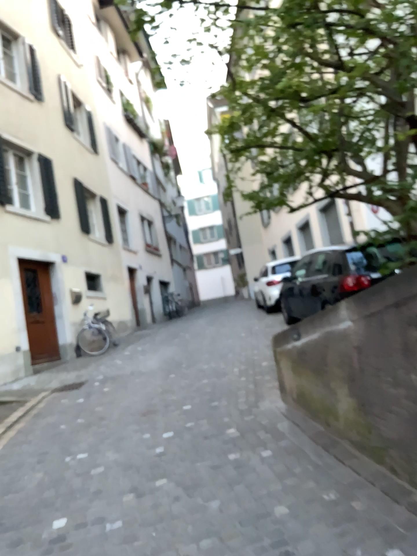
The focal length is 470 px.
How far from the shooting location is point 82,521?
2969 mm

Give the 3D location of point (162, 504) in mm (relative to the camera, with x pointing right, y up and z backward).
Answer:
(-282, -1468, -2979)

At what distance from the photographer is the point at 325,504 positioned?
263 centimetres

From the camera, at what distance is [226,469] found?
3.28 m

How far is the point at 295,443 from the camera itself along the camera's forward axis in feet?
11.5

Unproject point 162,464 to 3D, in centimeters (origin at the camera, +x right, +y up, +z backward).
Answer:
(-34, -145, -354)

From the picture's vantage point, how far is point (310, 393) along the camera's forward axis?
381 cm

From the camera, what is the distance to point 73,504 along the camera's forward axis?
3215 mm

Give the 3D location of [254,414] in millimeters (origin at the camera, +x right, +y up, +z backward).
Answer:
(416, -1275, -4199)

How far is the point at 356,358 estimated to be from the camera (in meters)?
3.10

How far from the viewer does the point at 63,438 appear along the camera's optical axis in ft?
15.1

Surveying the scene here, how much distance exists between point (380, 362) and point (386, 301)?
37cm

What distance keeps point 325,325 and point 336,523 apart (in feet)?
4.56

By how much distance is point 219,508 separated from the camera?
2801 millimetres
